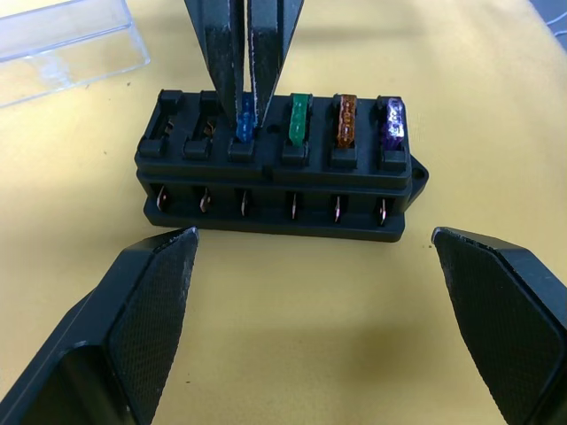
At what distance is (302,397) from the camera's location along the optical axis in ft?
0.333

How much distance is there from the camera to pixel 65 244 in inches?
5.25

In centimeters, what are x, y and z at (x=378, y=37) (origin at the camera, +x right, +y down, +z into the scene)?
(5.5, -9.4, 19.1)

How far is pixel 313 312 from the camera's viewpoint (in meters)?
0.115

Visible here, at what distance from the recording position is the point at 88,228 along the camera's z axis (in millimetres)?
137

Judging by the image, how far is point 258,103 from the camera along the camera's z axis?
4.32 inches

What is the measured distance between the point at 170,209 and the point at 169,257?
53mm

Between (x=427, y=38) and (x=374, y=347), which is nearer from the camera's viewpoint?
(x=374, y=347)

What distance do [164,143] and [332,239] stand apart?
0.068m

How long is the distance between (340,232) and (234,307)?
45mm

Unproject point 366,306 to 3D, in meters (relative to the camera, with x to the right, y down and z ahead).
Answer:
(0.028, 0.032, 0.114)

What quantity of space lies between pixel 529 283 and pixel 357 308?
0.058 meters

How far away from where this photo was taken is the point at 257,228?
128 mm

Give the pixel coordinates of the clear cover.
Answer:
[66,40]

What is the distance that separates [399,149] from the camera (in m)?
0.113

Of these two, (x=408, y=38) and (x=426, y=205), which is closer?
(x=426, y=205)

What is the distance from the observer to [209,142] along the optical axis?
0.114 m

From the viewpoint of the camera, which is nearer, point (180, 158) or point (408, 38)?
point (180, 158)
